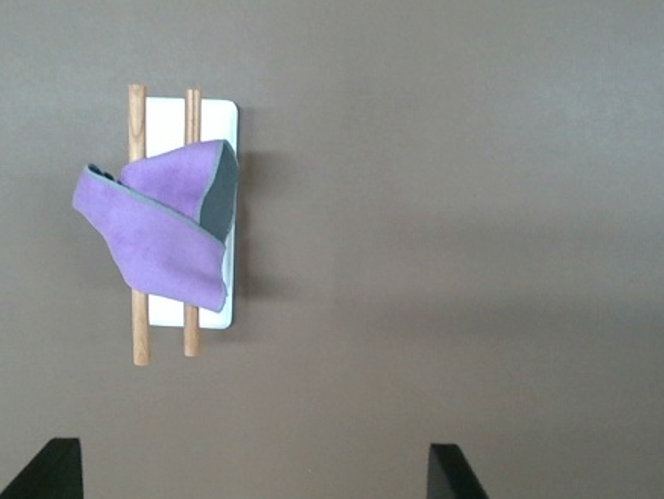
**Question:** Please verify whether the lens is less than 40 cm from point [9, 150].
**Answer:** No.

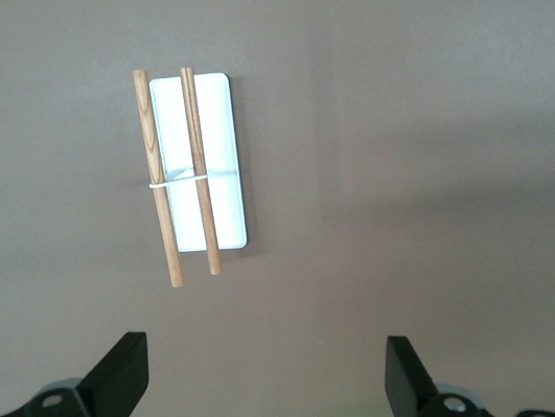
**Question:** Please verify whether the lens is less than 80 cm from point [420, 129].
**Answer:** Yes.

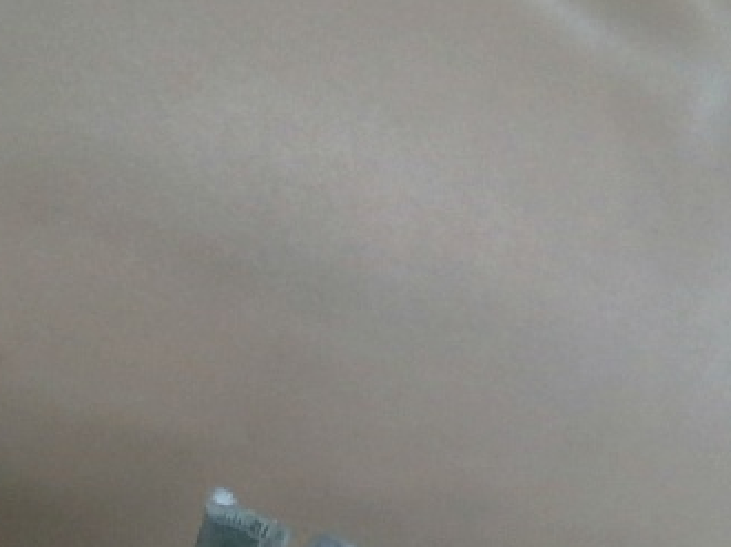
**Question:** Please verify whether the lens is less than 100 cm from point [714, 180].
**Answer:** Yes.

